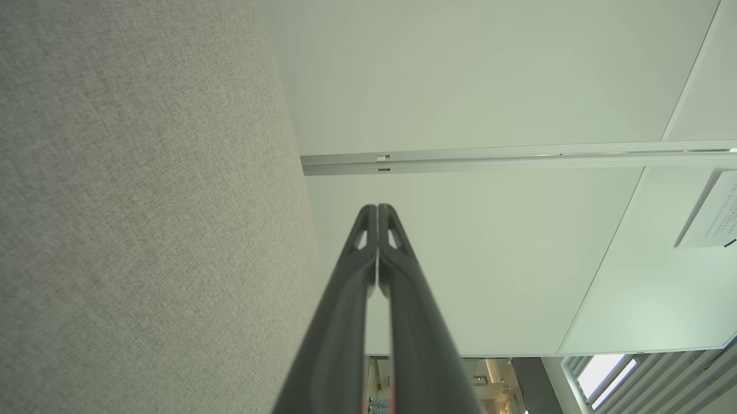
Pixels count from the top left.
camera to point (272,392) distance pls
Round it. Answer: 12 inches
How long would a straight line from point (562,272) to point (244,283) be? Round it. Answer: 42 inches
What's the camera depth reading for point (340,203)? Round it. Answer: 35 inches
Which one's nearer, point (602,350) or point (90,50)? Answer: point (90,50)
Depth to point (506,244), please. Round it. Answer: 36 inches
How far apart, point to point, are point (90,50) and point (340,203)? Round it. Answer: 30 inches
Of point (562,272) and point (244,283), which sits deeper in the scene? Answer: point (562,272)
